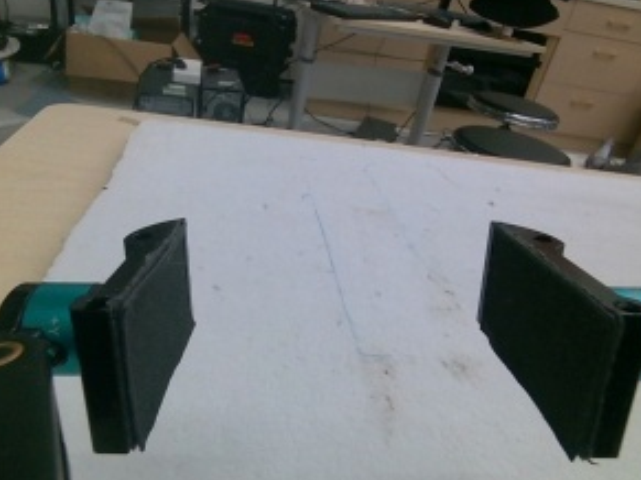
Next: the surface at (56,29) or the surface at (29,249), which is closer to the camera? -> The surface at (29,249) is closer.
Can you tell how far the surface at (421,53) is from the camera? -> That's 102.3 inches.
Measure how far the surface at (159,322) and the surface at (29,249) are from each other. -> Somewhere around 8.8 inches.
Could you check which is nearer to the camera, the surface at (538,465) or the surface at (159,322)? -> The closer one is the surface at (159,322).
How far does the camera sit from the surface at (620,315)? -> Estimated at 2.8 inches.
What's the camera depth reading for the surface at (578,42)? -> Its depth is about 106.6 inches.
